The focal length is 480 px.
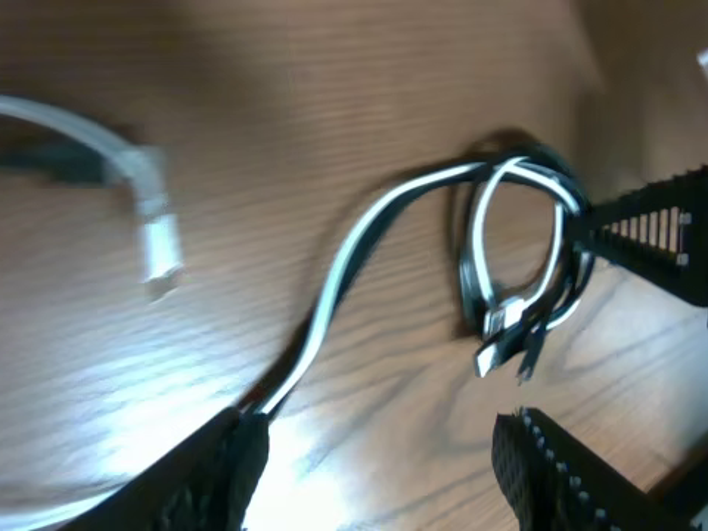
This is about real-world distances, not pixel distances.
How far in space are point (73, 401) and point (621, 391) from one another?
1.091 feet

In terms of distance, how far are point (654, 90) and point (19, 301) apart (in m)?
0.371

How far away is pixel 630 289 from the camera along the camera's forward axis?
0.322 metres

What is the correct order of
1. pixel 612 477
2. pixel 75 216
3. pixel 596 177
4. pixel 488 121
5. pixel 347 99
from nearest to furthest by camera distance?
pixel 612 477
pixel 75 216
pixel 347 99
pixel 488 121
pixel 596 177

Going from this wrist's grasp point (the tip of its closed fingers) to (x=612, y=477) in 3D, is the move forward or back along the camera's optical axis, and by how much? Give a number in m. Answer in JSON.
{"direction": "back", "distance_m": 0.031}

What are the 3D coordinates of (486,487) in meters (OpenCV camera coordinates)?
(0.077, 0.129, 0.272)

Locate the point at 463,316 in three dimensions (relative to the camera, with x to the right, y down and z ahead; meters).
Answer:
(0.058, 0.027, 0.250)

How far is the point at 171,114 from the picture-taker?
175mm

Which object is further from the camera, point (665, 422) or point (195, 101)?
point (665, 422)

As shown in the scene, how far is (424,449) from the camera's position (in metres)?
0.246

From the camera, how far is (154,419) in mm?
182

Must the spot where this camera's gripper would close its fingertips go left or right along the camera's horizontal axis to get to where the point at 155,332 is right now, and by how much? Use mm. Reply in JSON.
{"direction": "left", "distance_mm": 77}

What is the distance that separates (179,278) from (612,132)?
271mm

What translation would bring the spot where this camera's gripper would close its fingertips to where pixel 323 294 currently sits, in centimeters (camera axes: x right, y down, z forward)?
(-1.8, -2.1, 11.5)

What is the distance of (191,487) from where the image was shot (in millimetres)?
70

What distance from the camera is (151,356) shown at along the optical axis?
0.180 metres

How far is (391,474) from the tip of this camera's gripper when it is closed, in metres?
0.160

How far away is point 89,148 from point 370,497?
19.3cm

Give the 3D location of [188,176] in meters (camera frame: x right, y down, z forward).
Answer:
(-0.060, -0.033, 0.179)

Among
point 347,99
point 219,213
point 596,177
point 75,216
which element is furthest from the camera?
point 596,177

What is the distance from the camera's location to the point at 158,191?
0.175m

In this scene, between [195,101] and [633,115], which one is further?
[633,115]

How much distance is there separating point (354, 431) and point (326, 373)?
3.4cm

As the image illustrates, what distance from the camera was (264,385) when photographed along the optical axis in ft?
0.662

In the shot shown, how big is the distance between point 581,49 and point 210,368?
0.267m

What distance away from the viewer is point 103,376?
0.173m

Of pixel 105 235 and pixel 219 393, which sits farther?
pixel 219 393
